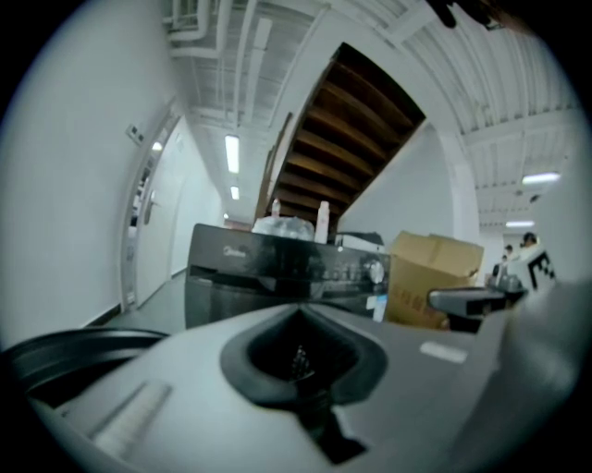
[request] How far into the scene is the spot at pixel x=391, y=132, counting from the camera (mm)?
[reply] 1194 mm
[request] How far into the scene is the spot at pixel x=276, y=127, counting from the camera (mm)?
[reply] 1554 mm
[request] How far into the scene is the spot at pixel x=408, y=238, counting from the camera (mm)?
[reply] 825 mm
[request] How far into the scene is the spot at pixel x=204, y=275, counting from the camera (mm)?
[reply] 258 mm
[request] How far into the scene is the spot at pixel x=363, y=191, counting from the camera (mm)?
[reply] 1843 mm
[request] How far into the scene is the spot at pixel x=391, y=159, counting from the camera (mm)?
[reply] 1419 mm
